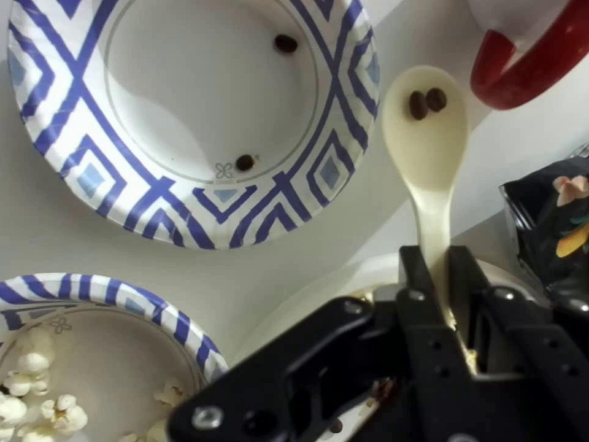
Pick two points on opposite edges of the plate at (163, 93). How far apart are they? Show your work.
True size ≈ 13.9 cm
Edges: (24, 124), (372, 124)
Apparent size = 372 - 24 = 348 px
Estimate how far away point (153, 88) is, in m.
0.214
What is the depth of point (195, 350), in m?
0.209
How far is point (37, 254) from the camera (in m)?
0.228
